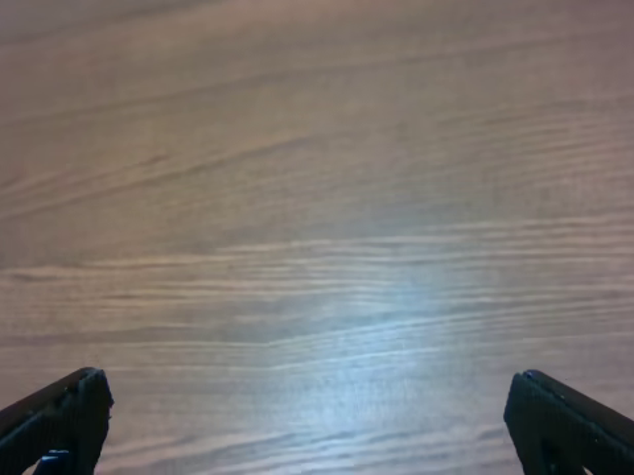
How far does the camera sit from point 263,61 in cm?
50.7

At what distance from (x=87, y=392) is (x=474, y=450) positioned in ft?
0.98

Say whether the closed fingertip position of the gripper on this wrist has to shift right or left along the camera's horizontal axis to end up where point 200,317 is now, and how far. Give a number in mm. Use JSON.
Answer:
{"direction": "left", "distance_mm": 103}

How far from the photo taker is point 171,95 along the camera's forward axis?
508mm

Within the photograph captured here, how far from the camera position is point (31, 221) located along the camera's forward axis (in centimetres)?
46.3

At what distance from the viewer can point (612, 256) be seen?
348mm

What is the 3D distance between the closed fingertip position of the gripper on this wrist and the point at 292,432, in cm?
26.5

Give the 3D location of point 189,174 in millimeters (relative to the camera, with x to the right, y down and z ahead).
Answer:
(-136, -67, 453)

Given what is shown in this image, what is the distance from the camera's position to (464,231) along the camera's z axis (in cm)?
37.7

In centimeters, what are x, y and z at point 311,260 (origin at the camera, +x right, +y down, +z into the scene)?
(-0.6, 2.1, 38.9)

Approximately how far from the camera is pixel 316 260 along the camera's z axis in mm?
388

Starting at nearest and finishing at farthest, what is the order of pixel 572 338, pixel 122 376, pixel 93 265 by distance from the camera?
pixel 572 338, pixel 122 376, pixel 93 265

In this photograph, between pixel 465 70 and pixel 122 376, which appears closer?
pixel 122 376

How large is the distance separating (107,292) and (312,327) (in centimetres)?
20.5

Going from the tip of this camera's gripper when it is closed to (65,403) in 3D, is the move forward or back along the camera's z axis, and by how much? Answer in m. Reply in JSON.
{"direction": "back", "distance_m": 0.017}

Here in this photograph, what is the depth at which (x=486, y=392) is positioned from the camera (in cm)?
32.2

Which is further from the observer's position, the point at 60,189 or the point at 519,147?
the point at 60,189

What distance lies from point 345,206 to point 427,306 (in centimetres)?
11.9

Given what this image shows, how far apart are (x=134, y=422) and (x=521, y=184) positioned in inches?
15.53

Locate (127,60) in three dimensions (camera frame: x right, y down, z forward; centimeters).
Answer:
(-24.8, -23.2, 55.0)

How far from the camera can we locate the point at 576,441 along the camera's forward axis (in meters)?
0.07

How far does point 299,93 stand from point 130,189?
0.21 m

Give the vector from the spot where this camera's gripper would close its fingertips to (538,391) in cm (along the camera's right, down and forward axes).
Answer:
(4.6, -0.4, -1.0)

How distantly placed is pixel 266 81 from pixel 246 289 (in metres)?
0.25

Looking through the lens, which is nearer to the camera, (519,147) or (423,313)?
(423,313)

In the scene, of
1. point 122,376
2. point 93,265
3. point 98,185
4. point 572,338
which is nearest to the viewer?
point 572,338

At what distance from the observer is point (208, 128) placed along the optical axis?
477mm
